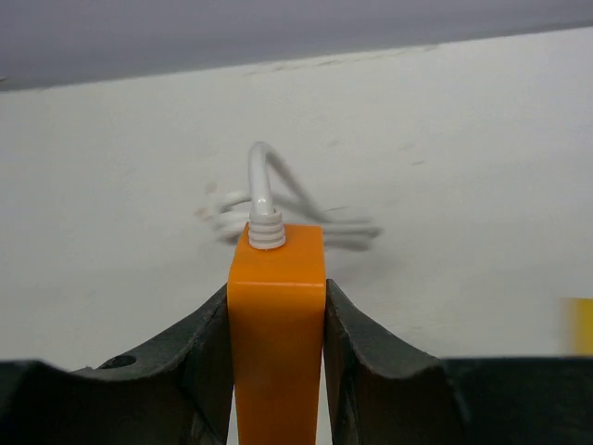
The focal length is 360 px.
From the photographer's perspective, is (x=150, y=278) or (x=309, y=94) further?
(x=309, y=94)

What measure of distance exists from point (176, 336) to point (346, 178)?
1.172 ft

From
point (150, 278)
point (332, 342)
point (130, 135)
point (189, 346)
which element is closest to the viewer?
point (189, 346)

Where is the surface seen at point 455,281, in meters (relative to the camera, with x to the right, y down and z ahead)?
(0.158, 0.058, 0.373)

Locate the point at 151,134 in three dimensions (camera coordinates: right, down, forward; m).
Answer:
(-0.193, -0.116, 0.459)

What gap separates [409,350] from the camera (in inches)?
3.13

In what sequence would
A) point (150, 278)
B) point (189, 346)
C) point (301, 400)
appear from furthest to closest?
point (150, 278) > point (301, 400) > point (189, 346)

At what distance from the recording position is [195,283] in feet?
1.227

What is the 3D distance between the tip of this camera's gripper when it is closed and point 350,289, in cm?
23.3

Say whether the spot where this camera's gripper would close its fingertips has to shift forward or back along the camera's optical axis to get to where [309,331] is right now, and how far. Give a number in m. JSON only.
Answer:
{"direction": "back", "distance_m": 0.034}

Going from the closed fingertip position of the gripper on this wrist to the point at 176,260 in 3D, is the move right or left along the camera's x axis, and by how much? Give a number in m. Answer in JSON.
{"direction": "left", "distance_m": 0.126}

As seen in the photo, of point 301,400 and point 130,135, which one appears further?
point 130,135

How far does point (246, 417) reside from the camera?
13.2 centimetres

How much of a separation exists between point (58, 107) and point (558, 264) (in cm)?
64.2

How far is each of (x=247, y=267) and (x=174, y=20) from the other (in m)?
0.500

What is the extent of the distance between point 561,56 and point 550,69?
0.115 feet

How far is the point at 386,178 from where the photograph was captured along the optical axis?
0.428 meters

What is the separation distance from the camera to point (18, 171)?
43.7cm

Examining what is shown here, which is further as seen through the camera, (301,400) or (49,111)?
(49,111)

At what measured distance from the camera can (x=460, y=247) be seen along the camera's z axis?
389mm

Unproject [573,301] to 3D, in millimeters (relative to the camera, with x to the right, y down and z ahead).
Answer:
(275, 77, 363)

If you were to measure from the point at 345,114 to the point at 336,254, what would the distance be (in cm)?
19.6

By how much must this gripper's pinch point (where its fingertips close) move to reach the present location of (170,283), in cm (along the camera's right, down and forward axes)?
(-12.8, 3.5, 22.6)

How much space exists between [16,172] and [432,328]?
511 mm

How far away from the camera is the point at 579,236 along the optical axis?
0.394 meters

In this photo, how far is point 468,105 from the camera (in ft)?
1.563

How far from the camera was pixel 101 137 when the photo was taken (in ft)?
1.504
